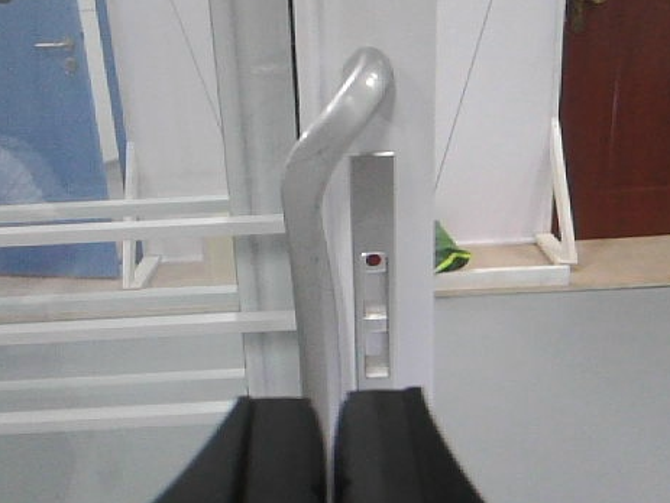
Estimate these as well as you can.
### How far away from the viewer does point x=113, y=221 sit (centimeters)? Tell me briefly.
In this image, the depth of point x=113, y=221 is roughly 46.2 cm.

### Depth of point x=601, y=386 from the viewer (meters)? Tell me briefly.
Point x=601, y=386 is at a depth of 2.089 m.

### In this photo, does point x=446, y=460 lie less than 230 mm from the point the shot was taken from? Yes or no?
yes

